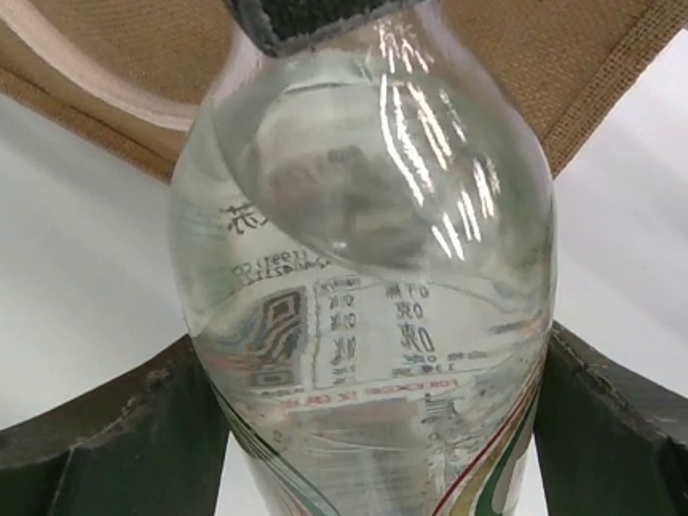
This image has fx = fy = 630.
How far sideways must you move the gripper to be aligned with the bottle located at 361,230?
2 millimetres to the left

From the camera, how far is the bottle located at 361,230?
82 millimetres

